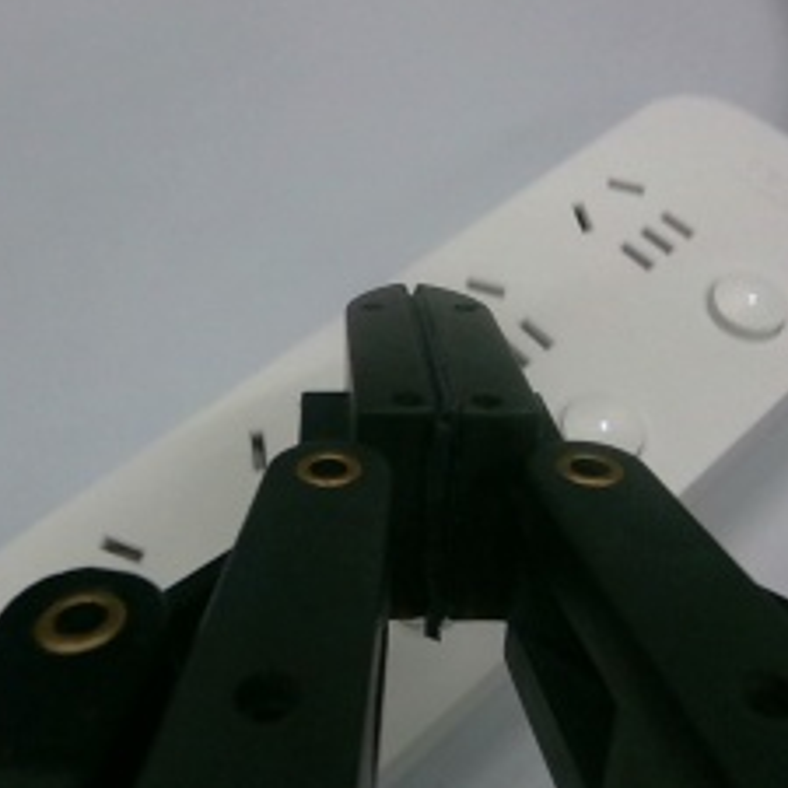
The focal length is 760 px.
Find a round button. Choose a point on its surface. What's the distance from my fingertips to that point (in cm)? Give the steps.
Where the fingertips would meet: at (425, 399), depth: about 11.2 cm
Round button: at (747, 299), depth: about 15.1 cm
Forward = object depth - fingertip depth = 15.1 - 11.2 = 3.9 cm
Right of the fingertips: about 6.8 cm
Down from the fingertips: about -1.9 cm
Distance = sqrt(forward^2 + right^2 + down^2) = sqrt(3.9^2 + 6.8^2 + (-1.9)^2) = 8.1 cm
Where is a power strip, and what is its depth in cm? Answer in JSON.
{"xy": [688, 264], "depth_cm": 15.9}
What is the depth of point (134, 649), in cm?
5.9
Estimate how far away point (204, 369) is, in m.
0.19
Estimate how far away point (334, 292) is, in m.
0.20
